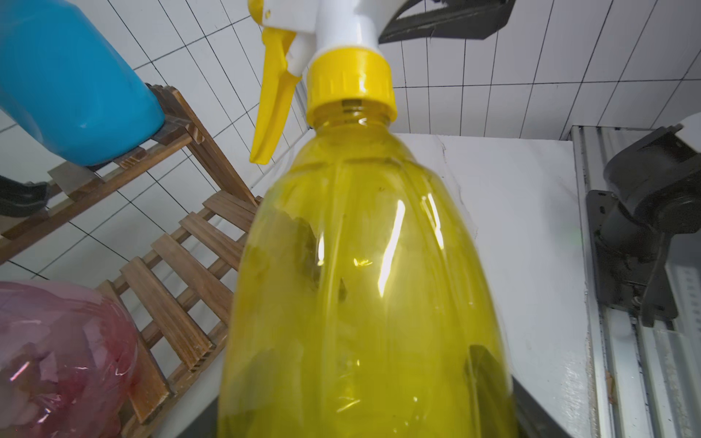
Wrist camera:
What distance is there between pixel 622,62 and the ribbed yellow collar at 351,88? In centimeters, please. ~62 cm
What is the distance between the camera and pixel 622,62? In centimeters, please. ~43 cm
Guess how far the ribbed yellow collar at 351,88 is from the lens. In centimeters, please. ~7 cm
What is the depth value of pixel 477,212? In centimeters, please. ~43 cm
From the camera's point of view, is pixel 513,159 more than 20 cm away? yes
